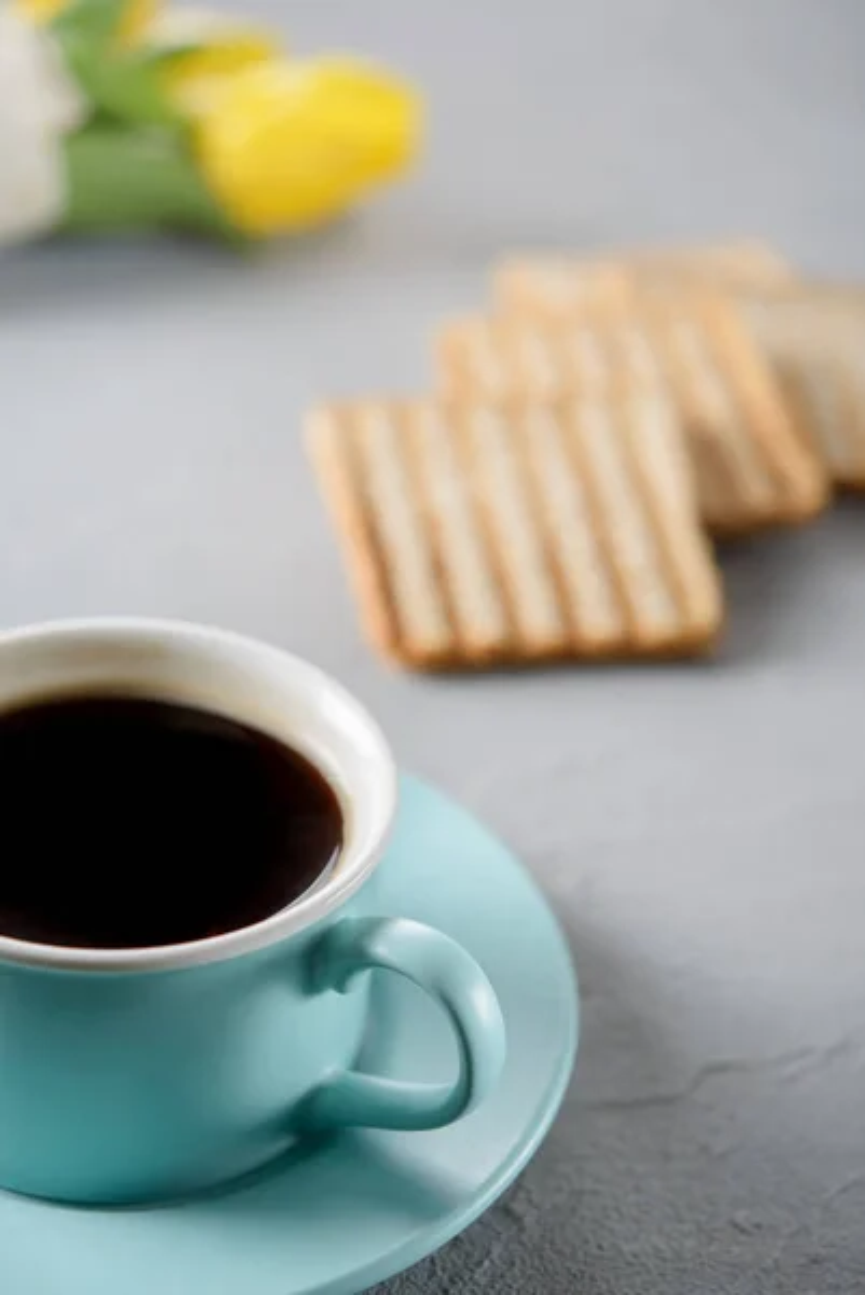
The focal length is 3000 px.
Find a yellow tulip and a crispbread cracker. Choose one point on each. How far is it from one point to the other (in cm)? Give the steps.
Yellow tulip: at (303, 139), depth ≈ 68.4 cm
Crispbread cracker: at (516, 527), depth ≈ 59.0 cm
Difference in the image plane ≈ 10.3 cm
Depth difference = 68.4 - 59.0 = 9.4 cm
Distance = sqrt(difference in the image plane^2 + depth difference^2) = sqrt(10.3^2 + 9.4^2) = 13.9 cm
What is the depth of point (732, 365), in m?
0.65
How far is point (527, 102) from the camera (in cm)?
79.6
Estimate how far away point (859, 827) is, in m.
0.54
